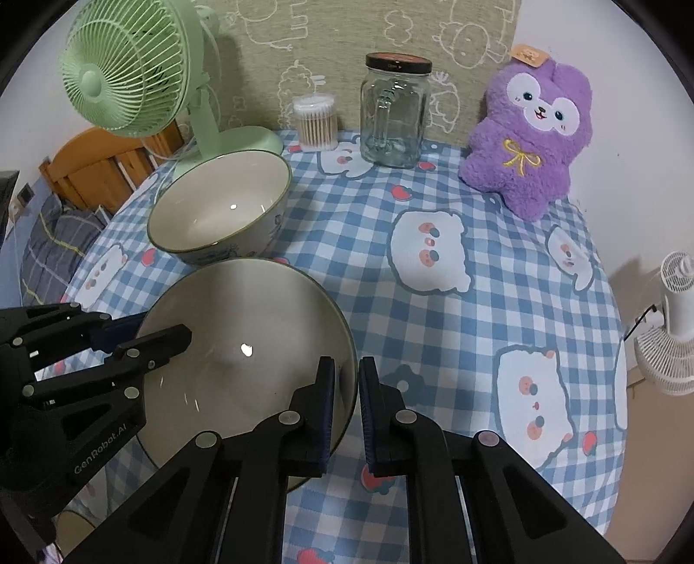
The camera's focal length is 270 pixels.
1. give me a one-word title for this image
Bowls
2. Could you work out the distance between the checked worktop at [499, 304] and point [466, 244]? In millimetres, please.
67
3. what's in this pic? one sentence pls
A black robot gripper is at a cream-coloured bowl on a blue and white checked tablecloth, with another bowl, a green fan, a glass jar, a tub of cotton swabs and a purple plush toy behind it.
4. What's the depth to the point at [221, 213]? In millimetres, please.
223
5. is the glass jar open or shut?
Shut, dark lid on
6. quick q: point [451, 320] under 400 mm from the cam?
Yep.
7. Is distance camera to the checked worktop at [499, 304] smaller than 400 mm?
Yep.
